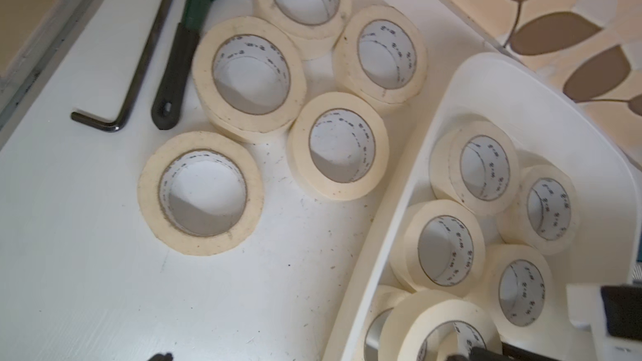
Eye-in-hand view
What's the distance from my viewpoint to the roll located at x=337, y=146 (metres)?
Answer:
about 0.349m
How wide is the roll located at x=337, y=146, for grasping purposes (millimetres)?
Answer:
about 119mm
